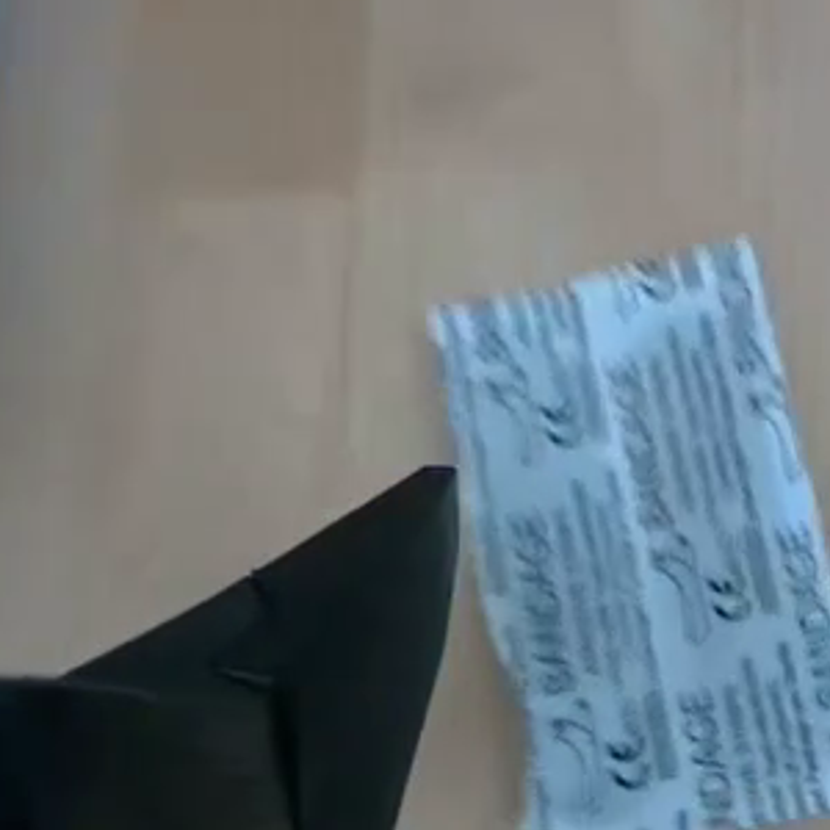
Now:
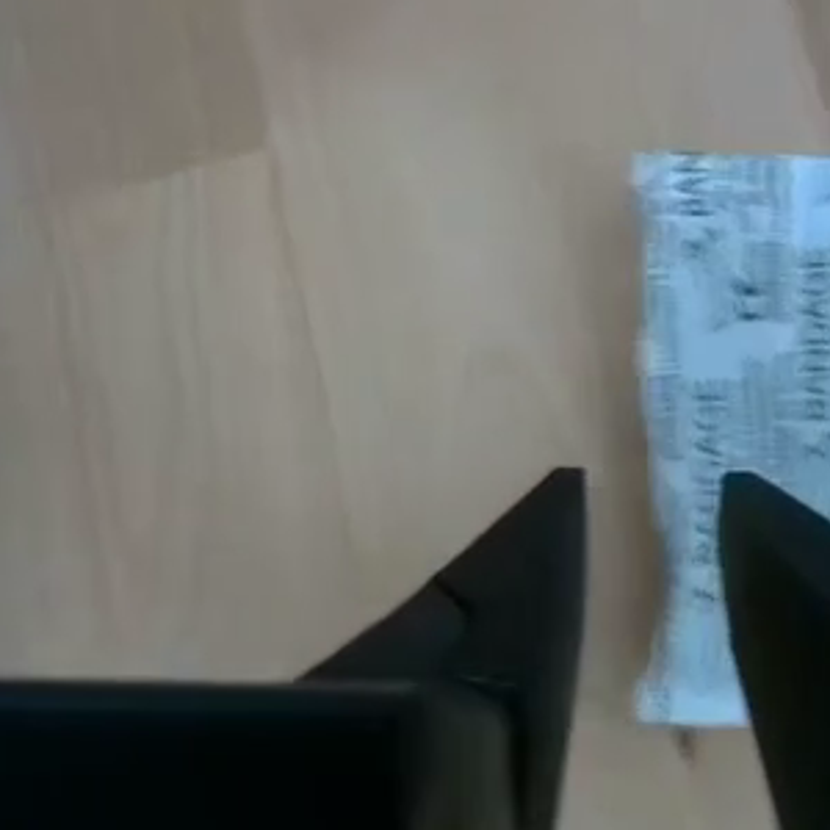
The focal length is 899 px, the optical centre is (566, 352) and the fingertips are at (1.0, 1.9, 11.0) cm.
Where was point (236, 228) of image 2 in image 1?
[301, 263]
